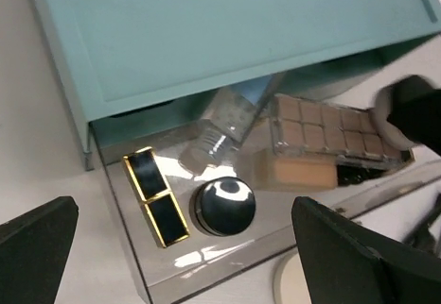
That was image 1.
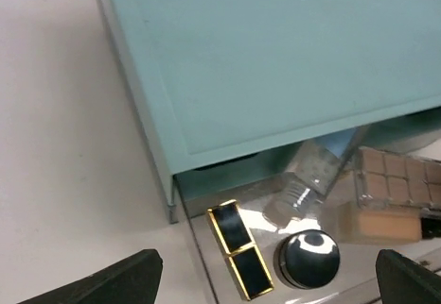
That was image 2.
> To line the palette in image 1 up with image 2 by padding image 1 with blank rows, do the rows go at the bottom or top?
top
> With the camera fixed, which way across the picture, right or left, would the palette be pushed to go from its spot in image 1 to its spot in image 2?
right
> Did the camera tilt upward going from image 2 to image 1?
no
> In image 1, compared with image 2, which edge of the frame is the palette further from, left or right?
right
